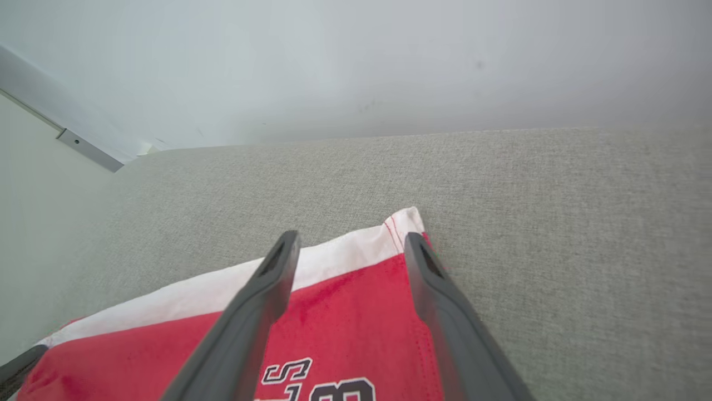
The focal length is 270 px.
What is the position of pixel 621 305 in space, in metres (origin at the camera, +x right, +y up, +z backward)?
(0.137, -0.052, -0.133)

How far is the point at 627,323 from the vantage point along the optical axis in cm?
12.7

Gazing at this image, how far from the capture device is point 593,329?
0.429ft

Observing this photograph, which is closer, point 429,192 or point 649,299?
point 649,299

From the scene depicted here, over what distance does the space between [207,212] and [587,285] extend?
0.335m

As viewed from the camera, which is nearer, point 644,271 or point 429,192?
point 644,271

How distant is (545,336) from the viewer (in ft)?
0.449

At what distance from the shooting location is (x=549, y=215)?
0.172 meters

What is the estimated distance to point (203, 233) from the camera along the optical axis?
0.286 metres

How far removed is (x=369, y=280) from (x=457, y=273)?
2.17 inches

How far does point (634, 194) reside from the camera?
0.526 ft

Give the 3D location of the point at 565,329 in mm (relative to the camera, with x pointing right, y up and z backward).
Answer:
(109, -65, -135)

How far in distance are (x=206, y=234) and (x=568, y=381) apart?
0.305m

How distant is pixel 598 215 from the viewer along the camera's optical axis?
0.529 ft

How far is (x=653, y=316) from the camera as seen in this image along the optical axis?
0.125 meters

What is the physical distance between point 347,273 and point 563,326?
12.2 centimetres
